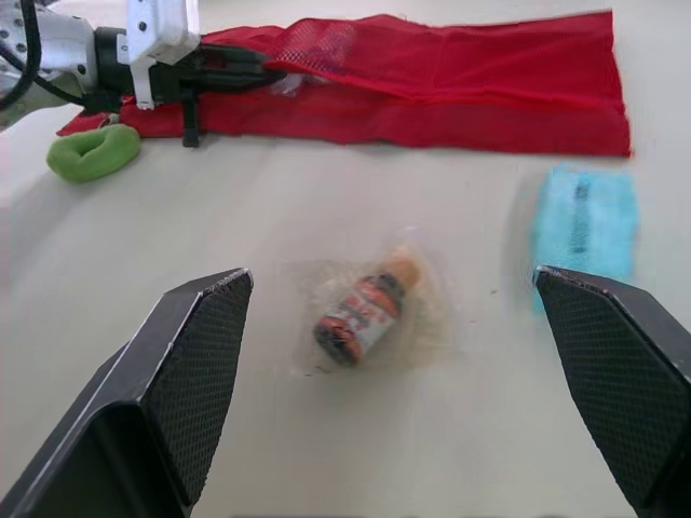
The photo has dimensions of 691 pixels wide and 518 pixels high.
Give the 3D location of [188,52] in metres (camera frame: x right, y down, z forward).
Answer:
(-0.115, -0.150, 0.300)

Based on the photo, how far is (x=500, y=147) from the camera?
0.918 feet

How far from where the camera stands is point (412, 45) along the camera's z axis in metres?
0.36

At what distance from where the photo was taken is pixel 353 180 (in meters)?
0.29

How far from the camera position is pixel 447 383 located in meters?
0.19

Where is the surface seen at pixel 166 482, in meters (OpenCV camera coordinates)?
(-0.027, 0.034, 0.062)

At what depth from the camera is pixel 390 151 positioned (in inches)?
11.92

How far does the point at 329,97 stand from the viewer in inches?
13.33

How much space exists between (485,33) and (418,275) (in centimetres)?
26.0

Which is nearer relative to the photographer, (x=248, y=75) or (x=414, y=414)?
(x=414, y=414)

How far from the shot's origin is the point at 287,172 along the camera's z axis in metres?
0.31

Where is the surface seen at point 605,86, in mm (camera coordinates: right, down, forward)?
(187, -124, 299)

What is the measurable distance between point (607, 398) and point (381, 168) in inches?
9.31

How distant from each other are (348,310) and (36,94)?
0.28 meters

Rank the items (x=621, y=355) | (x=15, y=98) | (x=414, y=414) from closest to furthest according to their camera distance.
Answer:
(x=621, y=355)
(x=414, y=414)
(x=15, y=98)

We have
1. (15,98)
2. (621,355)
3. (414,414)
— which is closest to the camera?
(621,355)

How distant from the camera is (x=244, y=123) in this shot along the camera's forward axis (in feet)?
1.14

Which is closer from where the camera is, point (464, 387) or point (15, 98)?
point (464, 387)

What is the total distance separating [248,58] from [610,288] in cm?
33.7

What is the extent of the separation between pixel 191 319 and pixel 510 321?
17.3cm

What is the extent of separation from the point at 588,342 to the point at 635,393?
0.01 meters

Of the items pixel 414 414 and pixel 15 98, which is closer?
pixel 414 414

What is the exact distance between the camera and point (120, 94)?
13.08 inches
